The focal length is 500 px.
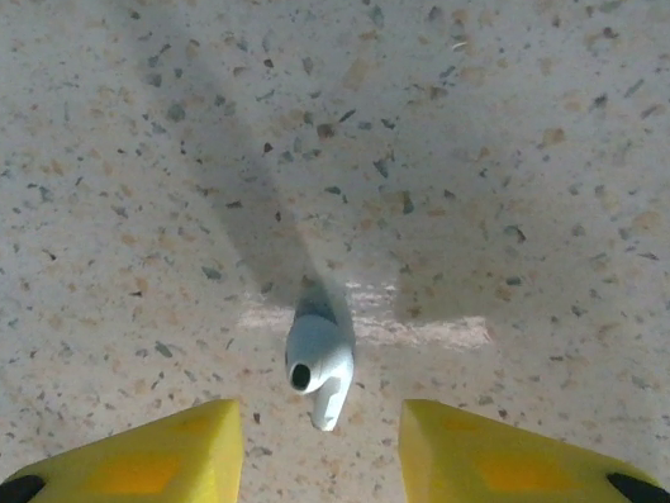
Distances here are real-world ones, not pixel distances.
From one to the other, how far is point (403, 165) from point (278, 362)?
56 mm

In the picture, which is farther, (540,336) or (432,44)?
(540,336)

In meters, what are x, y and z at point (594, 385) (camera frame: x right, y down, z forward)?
(0.057, 0.030, 0.112)

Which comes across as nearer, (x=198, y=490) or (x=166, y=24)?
(x=198, y=490)

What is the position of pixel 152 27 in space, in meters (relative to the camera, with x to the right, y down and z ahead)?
(-0.033, -0.041, 0.087)

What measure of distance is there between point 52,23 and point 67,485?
0.08 m

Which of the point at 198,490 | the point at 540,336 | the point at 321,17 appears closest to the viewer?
the point at 198,490

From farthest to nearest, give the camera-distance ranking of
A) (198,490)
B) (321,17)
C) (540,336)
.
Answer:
1. (540,336)
2. (321,17)
3. (198,490)

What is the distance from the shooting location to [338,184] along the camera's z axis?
0.318ft

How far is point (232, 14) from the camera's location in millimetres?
85

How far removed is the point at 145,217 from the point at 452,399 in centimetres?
8.1

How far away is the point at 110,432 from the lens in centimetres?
13.5

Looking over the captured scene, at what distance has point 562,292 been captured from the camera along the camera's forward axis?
0.10m

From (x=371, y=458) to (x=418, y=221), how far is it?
67mm

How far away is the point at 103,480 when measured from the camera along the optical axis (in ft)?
0.22

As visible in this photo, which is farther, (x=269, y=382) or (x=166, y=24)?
(x=269, y=382)

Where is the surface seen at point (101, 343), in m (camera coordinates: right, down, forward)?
(-0.058, 0.023, 0.121)

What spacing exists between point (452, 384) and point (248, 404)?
50 mm

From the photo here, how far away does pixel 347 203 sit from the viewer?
3.88 inches

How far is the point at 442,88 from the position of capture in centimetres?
8.7

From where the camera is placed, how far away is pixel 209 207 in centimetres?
10.2

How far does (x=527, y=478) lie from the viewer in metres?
0.07

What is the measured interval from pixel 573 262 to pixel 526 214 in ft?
0.05
